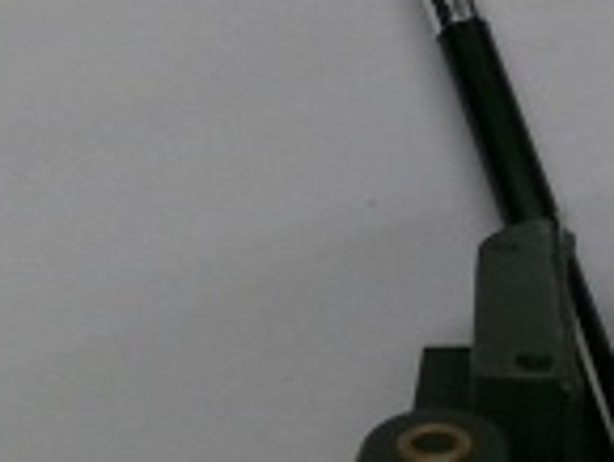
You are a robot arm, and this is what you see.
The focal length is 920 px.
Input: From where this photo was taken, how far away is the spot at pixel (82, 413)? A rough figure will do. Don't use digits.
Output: Twelve centimetres
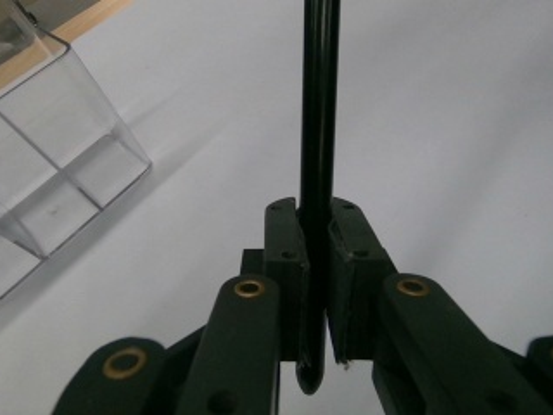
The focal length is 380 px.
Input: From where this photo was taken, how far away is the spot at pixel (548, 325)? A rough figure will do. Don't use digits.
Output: Fifteen centimetres
